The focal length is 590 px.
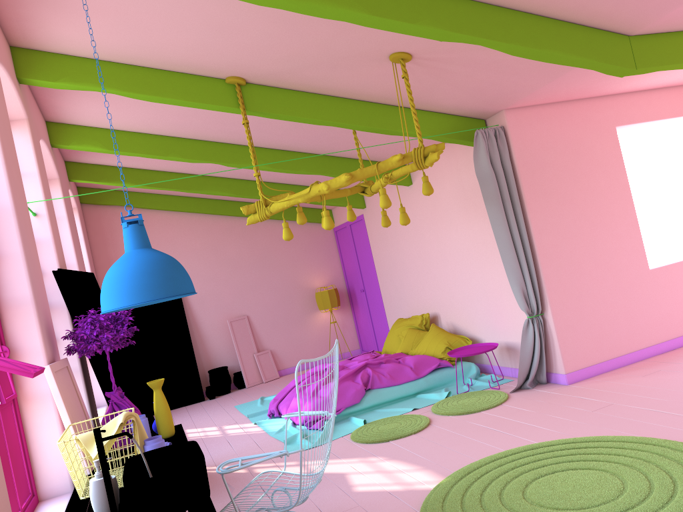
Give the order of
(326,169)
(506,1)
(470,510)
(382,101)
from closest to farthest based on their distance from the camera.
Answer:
1. (470,510)
2. (506,1)
3. (382,101)
4. (326,169)

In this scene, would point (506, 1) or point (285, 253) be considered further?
point (285, 253)

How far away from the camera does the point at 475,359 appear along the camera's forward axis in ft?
25.3

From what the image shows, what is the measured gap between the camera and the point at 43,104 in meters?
6.36

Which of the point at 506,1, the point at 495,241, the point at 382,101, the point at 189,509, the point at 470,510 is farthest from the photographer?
the point at 495,241

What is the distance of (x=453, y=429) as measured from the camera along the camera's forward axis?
5.45 m

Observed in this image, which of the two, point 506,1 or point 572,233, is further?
point 572,233

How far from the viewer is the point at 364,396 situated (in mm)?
6923

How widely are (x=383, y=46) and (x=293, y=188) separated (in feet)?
16.4

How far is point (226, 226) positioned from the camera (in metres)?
11.2

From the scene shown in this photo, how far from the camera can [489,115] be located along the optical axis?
6.33 meters

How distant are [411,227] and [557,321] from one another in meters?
3.01

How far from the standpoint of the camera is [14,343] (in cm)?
349

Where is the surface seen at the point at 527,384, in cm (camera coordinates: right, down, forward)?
(197, 129, 628)

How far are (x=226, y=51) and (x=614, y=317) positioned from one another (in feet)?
15.7

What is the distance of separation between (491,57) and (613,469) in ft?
10.9

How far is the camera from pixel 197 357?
424 inches

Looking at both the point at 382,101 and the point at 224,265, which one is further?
the point at 224,265

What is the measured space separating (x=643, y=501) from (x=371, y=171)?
305 cm

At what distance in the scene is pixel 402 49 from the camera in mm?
4881

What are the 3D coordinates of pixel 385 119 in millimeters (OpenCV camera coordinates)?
(456, -1472, 6081)

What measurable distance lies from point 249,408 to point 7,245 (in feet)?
18.6

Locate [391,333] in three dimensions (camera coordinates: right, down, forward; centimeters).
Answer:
(74, 105, 881)
